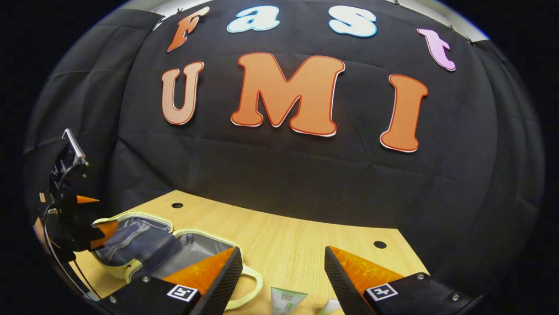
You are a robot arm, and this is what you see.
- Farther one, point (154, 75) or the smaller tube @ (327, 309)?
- Point (154, 75) is further.
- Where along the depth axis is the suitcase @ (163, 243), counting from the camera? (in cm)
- I'd estimate 33.8 cm.
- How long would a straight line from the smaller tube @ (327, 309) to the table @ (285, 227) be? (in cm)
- It's about 42.0 cm.
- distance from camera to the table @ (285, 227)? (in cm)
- 62.5 cm from the camera.
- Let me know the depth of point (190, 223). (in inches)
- About 22.5 in from the camera.
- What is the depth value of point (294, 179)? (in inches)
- About 24.4 in.
